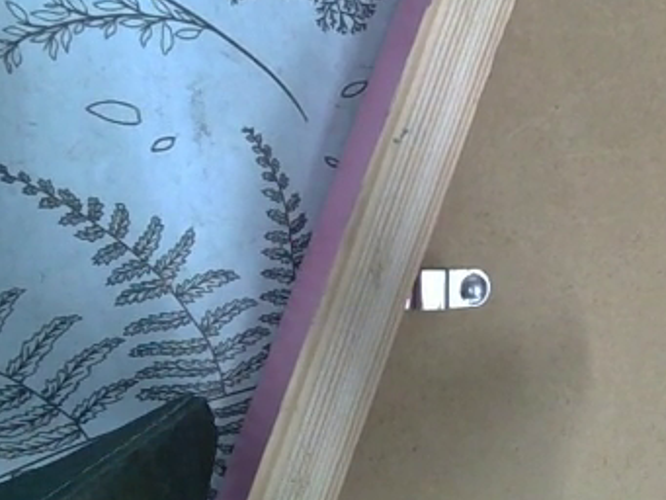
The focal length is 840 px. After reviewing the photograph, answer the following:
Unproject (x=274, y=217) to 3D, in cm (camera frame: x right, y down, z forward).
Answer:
(-1.0, -0.6, 16.2)

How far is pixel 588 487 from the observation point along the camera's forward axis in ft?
0.584

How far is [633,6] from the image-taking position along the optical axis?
0.174 meters

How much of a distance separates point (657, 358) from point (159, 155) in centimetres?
11.4

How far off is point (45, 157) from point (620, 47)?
0.374 ft

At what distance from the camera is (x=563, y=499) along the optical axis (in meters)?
0.176

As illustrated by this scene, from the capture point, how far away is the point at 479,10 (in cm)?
16.4

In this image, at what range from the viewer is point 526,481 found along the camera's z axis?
173mm

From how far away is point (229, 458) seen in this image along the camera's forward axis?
16.1cm

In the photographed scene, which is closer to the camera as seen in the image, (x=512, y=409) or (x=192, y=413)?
(x=192, y=413)

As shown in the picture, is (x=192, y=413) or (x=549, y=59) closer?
(x=192, y=413)

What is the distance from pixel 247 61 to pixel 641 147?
0.278ft

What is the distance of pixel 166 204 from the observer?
0.157 m

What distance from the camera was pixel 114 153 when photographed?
0.154m

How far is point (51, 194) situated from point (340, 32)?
0.196 feet

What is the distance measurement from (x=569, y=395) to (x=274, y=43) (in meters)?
0.093

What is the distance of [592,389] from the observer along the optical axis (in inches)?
6.96

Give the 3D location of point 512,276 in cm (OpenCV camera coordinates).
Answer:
(3.7, 0.5, 17.0)

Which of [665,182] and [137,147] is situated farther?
[665,182]

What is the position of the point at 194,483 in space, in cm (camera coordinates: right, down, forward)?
(-2.2, 3.8, 14.0)
